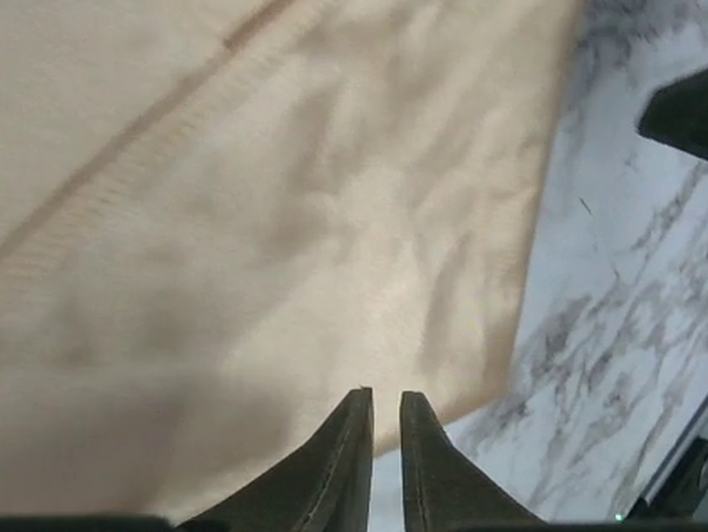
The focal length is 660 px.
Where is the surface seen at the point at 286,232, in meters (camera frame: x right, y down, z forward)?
(-0.017, -0.009, 0.176)

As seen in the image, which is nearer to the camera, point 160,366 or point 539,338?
point 160,366

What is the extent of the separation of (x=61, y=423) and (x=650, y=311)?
1.054ft

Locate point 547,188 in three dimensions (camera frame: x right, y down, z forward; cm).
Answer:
(7.9, -3.1, 26.3)

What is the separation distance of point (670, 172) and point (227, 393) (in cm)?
27.0

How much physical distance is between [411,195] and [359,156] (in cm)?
2.4

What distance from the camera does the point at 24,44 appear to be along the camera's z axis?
0.421ft

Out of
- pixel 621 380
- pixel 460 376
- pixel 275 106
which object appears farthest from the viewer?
pixel 621 380

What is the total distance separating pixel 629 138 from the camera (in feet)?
0.983

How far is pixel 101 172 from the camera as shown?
0.467 ft

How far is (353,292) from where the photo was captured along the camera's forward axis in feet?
0.645

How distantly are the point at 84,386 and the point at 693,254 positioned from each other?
0.363 meters

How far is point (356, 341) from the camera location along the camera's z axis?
20.5cm

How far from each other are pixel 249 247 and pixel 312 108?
0.130 ft

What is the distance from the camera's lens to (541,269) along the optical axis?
0.275 meters

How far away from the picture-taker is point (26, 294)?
0.447 ft

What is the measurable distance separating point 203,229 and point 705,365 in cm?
43.2

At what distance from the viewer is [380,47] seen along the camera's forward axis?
0.184 meters

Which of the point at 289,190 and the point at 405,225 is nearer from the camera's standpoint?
the point at 289,190

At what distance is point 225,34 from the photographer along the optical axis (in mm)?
155

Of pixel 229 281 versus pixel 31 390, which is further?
pixel 229 281

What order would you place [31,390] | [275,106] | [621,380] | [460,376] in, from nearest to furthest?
1. [31,390]
2. [275,106]
3. [460,376]
4. [621,380]

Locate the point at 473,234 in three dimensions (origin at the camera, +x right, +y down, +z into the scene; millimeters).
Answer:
(41, -11, 224)
